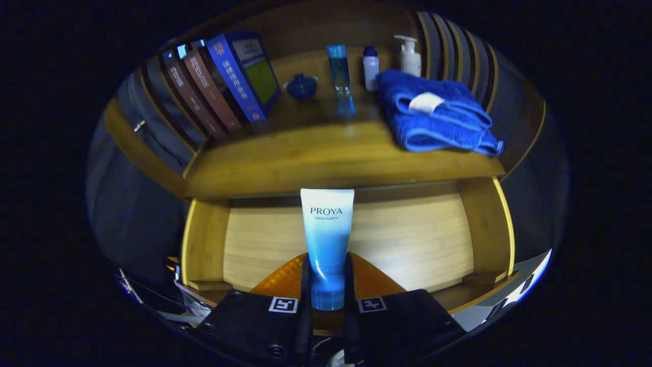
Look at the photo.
Query: Please estimate how far the folded blue towel at (433, 112) lies from the small white bottle at (371, 67). Use inches. Roughly is fine.
Result: 8 in
Query: If I'm looking through this camera, how far away is the pulled-out wooden drawer at (407, 239), in inches? Roughly is fine.
Result: 9 in
Query: depth check: the white-to-blue cosmetic tube at (326, 234) vs the folded blue towel at (433, 112), which is farther
Result: the folded blue towel
